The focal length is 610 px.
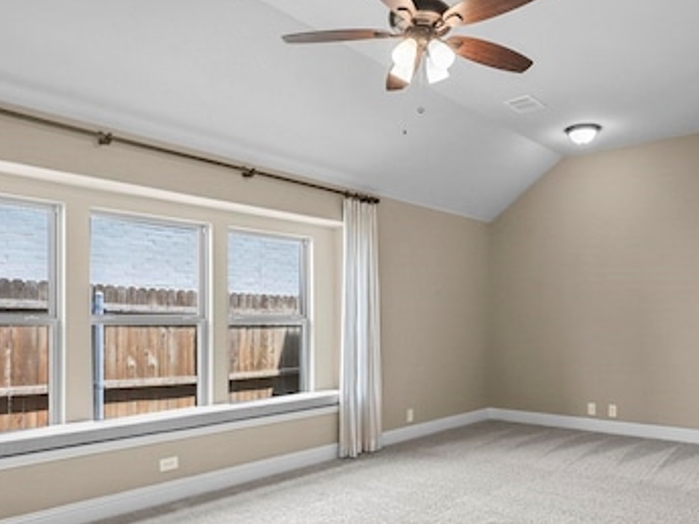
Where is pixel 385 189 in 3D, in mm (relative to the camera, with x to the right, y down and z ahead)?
(387, -710, 6189)

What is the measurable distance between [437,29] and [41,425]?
3.48 metres

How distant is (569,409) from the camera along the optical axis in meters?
6.69

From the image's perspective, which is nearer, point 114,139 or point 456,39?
point 456,39

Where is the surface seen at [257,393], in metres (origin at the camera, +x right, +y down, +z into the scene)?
(-0.79, 1.17, 5.45)

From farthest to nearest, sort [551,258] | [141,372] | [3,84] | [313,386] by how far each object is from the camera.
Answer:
[551,258] > [313,386] > [141,372] > [3,84]

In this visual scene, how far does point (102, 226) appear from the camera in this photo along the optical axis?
4569mm

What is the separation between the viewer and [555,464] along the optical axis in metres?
5.11

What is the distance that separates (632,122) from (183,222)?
4168 mm

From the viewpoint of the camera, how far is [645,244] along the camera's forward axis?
6.22m

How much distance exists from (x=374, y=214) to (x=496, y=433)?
279cm

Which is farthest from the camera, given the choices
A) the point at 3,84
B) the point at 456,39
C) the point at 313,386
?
the point at 313,386

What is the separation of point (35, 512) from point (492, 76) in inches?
169

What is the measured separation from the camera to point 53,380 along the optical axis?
4247mm

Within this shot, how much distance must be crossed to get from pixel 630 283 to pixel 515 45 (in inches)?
131

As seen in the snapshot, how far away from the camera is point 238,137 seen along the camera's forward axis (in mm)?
4771

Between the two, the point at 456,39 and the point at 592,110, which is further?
the point at 592,110

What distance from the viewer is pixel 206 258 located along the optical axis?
513cm

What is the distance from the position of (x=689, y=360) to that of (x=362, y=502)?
3818 millimetres

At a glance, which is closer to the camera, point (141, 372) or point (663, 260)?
point (141, 372)

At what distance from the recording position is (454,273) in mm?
7068

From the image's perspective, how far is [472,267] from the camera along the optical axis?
7337mm

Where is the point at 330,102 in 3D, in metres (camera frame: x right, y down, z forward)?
(-0.12, -1.19, 4.79)
